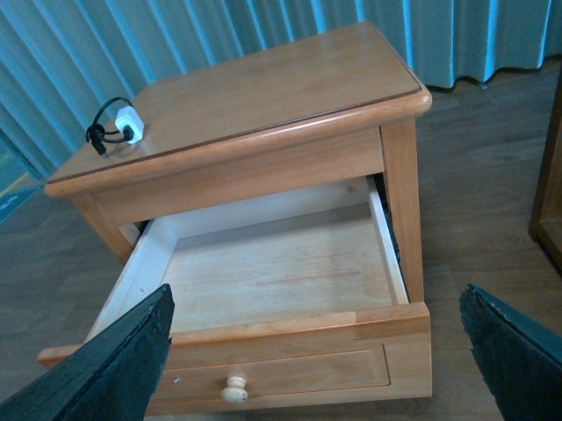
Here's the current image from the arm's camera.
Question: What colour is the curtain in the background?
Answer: Blue

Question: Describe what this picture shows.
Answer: A wooden cabinet stands with its empty drawer pulled open, a small white plug-like device with a black cable sits on top, and dark gripper fingers show at the lower edges.

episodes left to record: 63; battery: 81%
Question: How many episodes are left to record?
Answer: 63 episodes

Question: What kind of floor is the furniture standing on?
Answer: It stands on a dark, wood-look floor.

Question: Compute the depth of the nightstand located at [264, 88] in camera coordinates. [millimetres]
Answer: 494 mm

